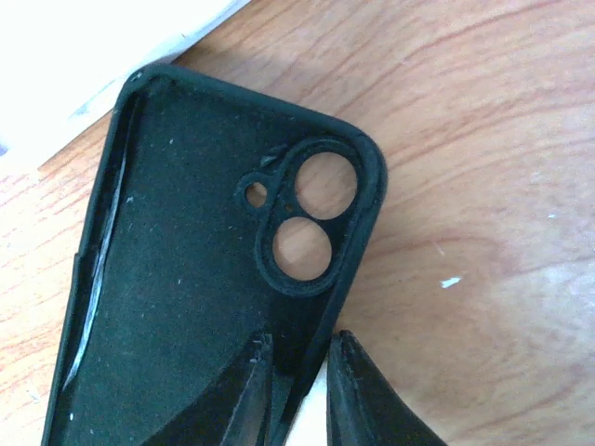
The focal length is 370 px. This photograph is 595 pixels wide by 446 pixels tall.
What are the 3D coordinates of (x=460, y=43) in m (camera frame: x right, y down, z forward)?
(0.037, -0.040, 0.081)

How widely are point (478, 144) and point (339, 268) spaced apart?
1.71 inches

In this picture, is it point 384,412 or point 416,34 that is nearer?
point 384,412

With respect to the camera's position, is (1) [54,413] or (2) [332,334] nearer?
(2) [332,334]

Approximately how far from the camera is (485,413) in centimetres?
8.7

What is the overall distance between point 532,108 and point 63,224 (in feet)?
0.462

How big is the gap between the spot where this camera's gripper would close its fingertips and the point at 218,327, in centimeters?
2.5

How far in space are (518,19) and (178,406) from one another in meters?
0.134

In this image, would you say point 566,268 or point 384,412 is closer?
point 384,412

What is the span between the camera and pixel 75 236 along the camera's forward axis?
12.2 cm

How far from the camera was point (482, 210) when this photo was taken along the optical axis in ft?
0.272

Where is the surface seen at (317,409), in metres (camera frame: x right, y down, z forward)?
(0.006, 0.052, 0.100)

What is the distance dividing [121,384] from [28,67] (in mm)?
107

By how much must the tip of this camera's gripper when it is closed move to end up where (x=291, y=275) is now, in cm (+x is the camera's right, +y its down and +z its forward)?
(-0.3, -1.8, 0.3)

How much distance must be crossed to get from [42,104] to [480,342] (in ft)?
0.474

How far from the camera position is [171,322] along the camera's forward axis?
0.358ft

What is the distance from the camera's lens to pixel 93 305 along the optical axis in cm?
11.8

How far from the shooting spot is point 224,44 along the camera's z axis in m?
0.098

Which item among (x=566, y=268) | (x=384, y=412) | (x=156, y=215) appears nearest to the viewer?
(x=384, y=412)

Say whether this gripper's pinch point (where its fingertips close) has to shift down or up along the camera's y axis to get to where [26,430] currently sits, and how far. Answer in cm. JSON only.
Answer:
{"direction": "down", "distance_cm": 4.9}

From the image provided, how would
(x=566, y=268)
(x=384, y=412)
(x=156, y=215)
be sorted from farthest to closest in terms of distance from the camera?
(x=156, y=215)
(x=566, y=268)
(x=384, y=412)

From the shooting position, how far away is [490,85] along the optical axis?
0.080m

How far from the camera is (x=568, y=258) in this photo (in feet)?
0.258

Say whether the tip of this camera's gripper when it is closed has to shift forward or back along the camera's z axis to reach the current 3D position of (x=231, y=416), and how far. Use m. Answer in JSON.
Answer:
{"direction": "back", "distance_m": 0.041}

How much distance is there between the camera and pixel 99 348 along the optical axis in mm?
119

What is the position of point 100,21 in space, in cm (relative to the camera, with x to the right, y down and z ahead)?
(-5.7, -5.8, 10.5)

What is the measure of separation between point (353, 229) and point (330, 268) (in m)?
0.012
